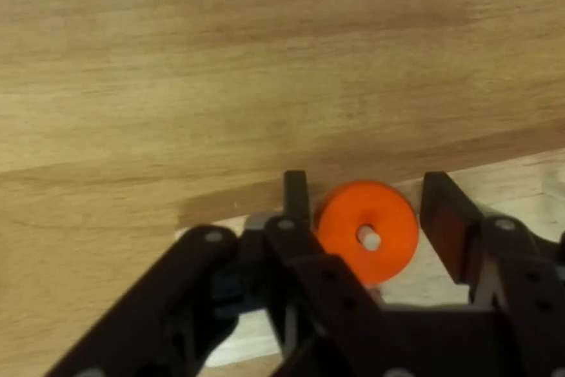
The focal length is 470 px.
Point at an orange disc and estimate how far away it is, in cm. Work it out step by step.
Position in the image: (364, 203)
Opposite edges: (331, 193), (409, 262)
Apparent size = √((409 − 331)² + (262 − 193)²) = 104 px
Actual size ≈ 3.7 cm
Distance from the camera = focal length × actual size / apparent size = 470 × 3.7 / 104 = 16.7 cm
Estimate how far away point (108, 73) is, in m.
0.18
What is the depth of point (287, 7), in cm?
18.0
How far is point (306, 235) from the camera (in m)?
0.12
